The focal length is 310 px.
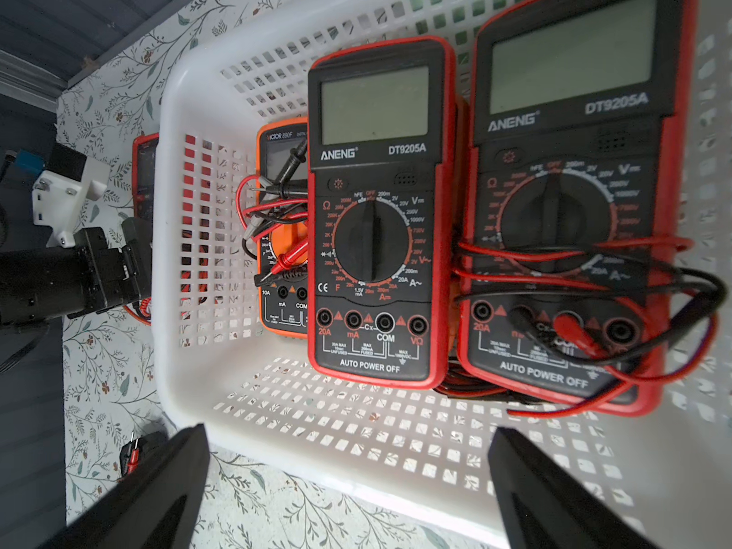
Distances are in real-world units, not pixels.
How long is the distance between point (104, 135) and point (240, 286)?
1.227ft

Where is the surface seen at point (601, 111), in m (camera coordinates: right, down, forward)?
(0.106, -0.069, 0.144)

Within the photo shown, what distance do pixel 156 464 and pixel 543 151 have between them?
18.9cm

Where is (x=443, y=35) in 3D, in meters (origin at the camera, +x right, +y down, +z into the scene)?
(0.048, -0.141, 0.195)

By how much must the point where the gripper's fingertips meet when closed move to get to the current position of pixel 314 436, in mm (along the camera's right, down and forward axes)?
(-28, 44, 93)

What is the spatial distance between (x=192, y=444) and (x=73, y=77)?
28.10 inches

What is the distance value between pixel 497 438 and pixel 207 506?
40.3cm

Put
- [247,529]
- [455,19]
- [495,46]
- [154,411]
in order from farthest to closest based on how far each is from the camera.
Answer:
[154,411]
[247,529]
[455,19]
[495,46]

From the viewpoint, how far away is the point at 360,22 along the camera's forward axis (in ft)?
0.617

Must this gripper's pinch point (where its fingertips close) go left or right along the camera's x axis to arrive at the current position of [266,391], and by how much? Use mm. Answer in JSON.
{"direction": "left", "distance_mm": 76}

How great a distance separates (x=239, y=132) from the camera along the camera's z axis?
291mm

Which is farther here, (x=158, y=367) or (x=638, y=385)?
(x=158, y=367)

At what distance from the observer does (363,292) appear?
0.630 feet

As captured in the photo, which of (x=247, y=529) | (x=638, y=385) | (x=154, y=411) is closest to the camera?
(x=638, y=385)

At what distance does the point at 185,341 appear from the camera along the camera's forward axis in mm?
261

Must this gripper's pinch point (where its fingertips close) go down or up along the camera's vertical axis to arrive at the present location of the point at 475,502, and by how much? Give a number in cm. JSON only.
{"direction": "down", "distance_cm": 5.2}

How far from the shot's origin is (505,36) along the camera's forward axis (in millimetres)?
162

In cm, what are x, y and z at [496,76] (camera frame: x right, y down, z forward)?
(6.9, -9.8, 16.5)

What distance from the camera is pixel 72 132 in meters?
0.487

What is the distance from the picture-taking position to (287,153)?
10.33 inches

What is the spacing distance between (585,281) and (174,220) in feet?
0.961

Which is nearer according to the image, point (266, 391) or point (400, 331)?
point (400, 331)

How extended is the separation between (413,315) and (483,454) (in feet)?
0.255

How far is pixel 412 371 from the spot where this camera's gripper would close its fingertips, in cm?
9.0

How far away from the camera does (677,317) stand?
134mm

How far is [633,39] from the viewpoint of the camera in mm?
137
